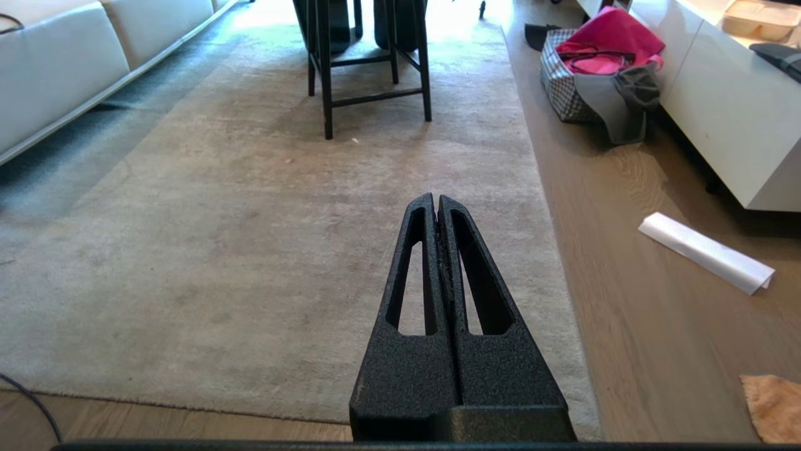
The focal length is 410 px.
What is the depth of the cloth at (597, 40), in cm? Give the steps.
True size ≈ 36.4 cm
Edge pixels: (559, 45), (655, 35)
Size in pixels = √((655 − 559)² + (45 − 35)²) = 97 px
Depth = focal length × true size ÷ size in pixels = 410 × 36.4 ÷ 97 = 153.9 cm
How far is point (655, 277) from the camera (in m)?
1.017
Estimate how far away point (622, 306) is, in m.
0.954
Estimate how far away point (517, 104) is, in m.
1.690
